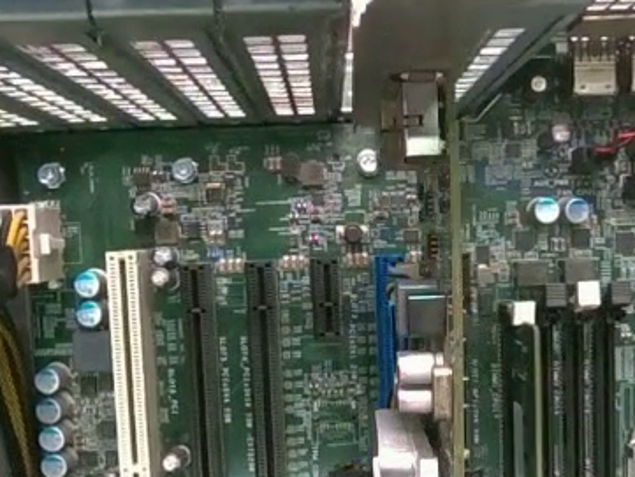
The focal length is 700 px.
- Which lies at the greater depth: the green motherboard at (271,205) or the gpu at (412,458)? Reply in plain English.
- I think the green motherboard.
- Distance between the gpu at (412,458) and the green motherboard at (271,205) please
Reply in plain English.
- Just about 11.5 cm.
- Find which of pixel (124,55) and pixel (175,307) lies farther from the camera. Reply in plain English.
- It would be pixel (175,307).
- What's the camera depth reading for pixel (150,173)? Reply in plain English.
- It's roughly 22.6 cm from the lens.
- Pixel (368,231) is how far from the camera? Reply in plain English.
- That's 22.3 cm.
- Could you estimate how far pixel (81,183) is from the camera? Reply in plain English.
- Maybe 22.6 cm.
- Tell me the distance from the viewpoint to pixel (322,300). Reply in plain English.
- The camera is 21.5 cm from pixel (322,300).
